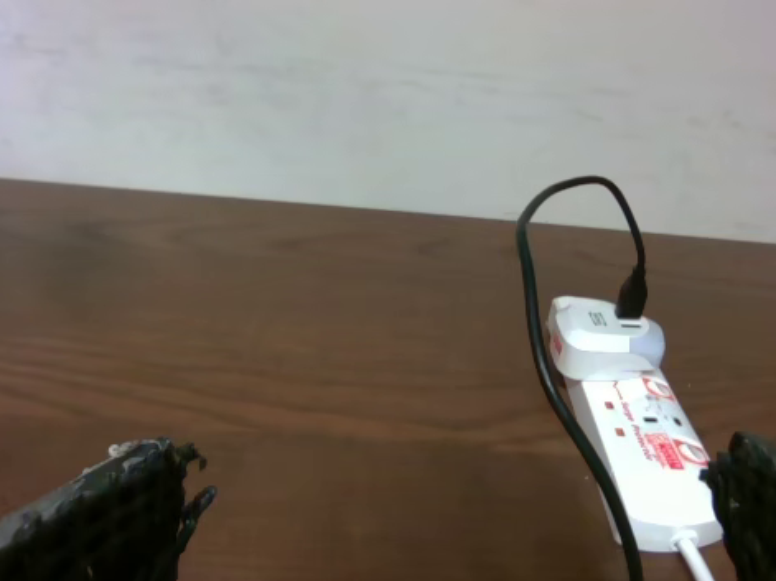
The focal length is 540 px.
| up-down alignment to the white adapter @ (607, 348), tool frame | Down by 0.102 m |
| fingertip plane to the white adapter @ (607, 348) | 0.224 m |
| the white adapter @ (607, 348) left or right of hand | Right |
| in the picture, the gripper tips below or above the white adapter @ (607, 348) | Below |
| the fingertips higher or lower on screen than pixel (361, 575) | Higher |
